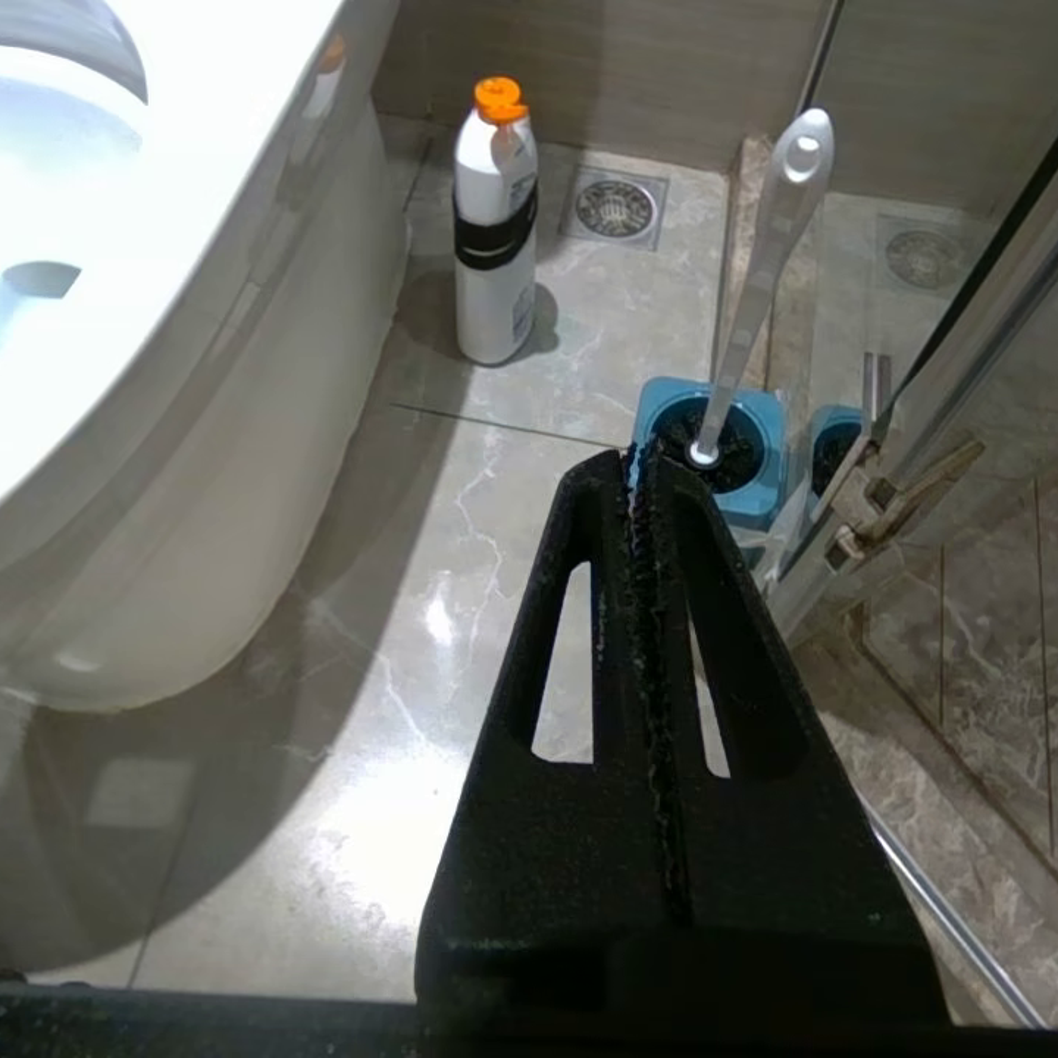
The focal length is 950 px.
- To pick up the cleaner located at (494, 159), how wide is it across, in millimeters? Digits only.
= 61
- What's the camera depth reading for the cleaner located at (494, 159), in millimeters? Digits only.
= 653
